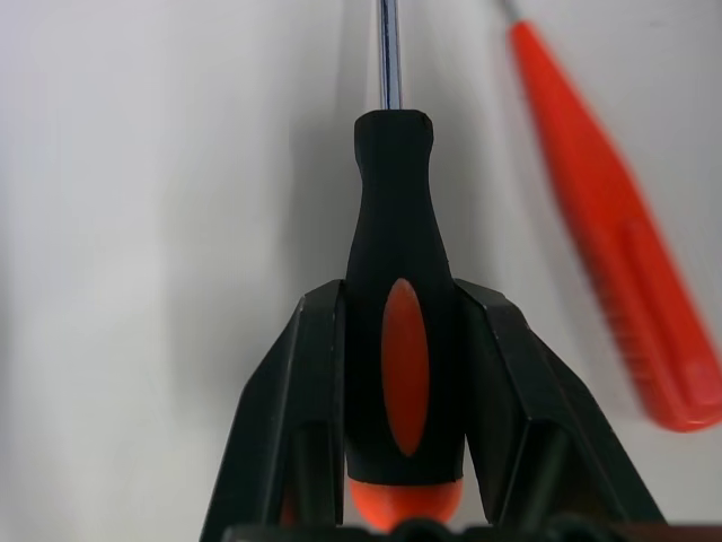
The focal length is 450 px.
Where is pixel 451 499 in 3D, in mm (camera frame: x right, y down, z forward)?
(16, 40, 78)

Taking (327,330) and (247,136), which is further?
(247,136)

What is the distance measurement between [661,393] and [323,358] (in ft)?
0.24

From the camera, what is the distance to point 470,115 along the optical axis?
4.19 inches

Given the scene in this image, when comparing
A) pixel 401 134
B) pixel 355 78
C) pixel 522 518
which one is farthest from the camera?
pixel 355 78

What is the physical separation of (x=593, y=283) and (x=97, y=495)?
11.8 centimetres

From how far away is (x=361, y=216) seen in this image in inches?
3.45

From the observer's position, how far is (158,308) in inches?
4.01

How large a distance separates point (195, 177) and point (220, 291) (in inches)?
1.14

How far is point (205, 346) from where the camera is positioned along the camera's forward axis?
0.327ft

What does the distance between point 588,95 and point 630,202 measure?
2.9cm

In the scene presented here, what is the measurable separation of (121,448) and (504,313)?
84mm

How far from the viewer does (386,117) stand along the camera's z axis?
3.51 inches

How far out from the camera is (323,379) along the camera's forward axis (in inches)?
2.42

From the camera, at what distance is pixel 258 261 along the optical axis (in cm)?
10.3

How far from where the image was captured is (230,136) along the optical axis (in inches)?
4.27

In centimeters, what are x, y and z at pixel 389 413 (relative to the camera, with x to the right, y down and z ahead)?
(0.5, 2.4, 7.6)

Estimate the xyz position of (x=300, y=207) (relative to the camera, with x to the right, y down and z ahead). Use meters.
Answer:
(-0.014, -0.016, 0.105)

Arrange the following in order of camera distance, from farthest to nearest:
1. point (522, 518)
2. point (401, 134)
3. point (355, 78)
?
point (355, 78) → point (401, 134) → point (522, 518)

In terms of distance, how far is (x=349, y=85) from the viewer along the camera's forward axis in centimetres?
11.1

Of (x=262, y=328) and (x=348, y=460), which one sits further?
(x=262, y=328)

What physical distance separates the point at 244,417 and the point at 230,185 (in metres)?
0.06
